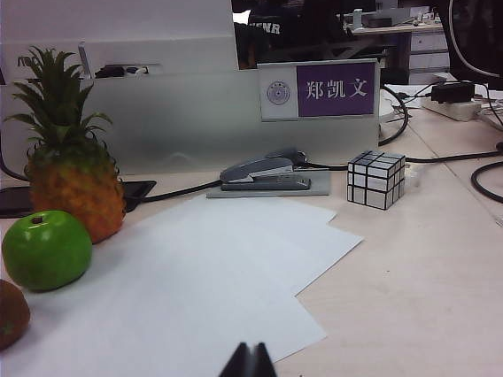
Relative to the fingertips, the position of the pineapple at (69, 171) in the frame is higher.
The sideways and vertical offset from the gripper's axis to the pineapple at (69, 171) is 23.6 cm to the left and 13.0 cm down.
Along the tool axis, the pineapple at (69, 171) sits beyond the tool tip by 32.0 cm.
